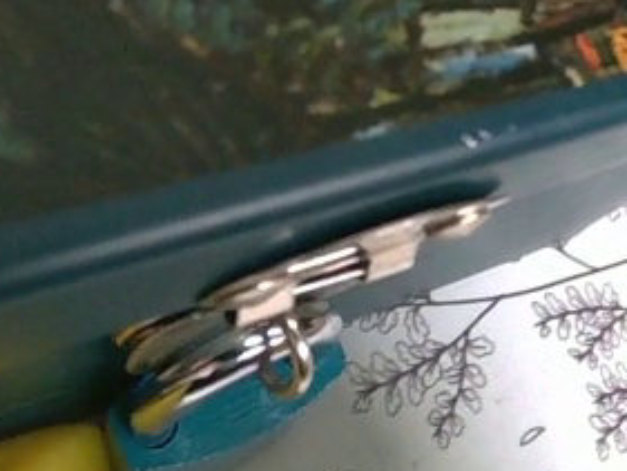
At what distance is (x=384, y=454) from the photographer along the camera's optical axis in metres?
0.122

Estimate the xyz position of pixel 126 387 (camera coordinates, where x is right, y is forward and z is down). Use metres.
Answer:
(-0.018, 0.089, 0.015)

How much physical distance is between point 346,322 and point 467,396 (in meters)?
0.022

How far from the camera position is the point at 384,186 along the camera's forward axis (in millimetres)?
54

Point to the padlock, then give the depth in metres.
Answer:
(213, 429), 0.089 metres

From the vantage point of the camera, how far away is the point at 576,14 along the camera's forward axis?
0.060m

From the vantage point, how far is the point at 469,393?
12.9 centimetres

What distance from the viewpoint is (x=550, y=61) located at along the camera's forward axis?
2.31 inches

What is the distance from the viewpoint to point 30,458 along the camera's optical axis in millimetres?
87

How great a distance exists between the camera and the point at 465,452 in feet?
0.413

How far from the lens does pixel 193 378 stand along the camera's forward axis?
82 mm

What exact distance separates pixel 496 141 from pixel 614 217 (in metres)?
0.104

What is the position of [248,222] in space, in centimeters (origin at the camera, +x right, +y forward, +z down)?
(-0.4, 5.1, -0.1)

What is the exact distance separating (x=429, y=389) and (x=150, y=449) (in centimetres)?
5.0

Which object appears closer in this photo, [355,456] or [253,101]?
[253,101]
